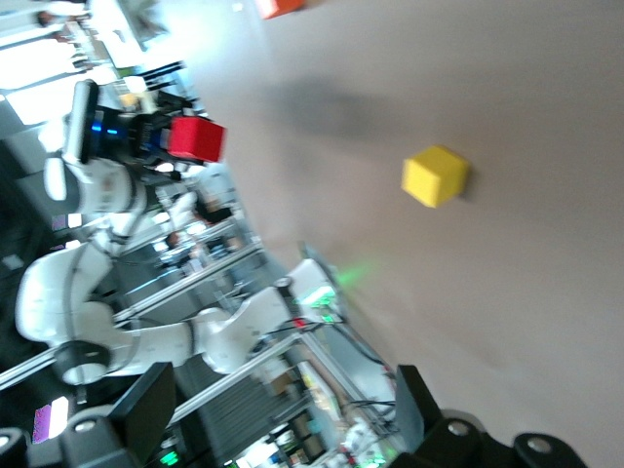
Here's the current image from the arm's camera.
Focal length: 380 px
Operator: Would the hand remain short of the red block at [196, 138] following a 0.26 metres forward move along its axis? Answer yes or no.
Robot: Yes.
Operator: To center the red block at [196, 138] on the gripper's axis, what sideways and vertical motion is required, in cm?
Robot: 13.4 to the left and 14.4 up
